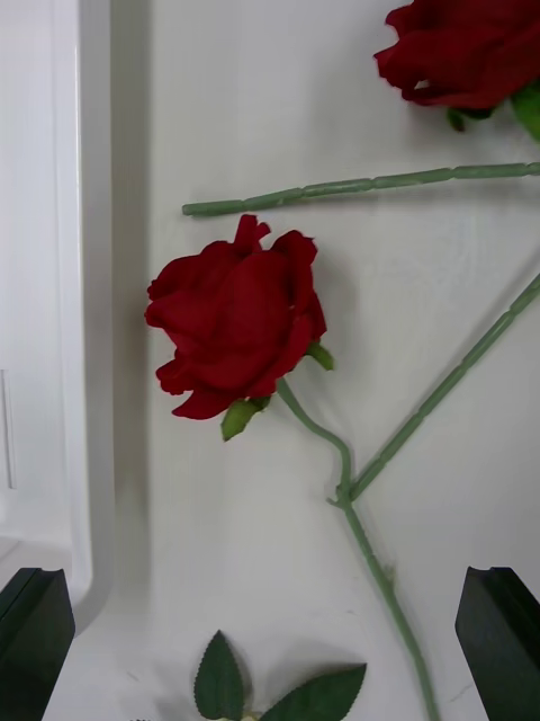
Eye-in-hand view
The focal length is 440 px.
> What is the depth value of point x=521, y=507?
8.9 inches.
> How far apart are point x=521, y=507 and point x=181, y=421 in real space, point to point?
7.3 inches.
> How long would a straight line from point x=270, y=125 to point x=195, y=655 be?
12.3 inches.
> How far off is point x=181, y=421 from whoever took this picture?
9.9 inches.
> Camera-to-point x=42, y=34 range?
8.5 inches.
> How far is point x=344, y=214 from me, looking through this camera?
8.6 inches.
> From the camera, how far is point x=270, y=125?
8.5 inches.
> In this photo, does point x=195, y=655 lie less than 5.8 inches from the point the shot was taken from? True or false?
False.
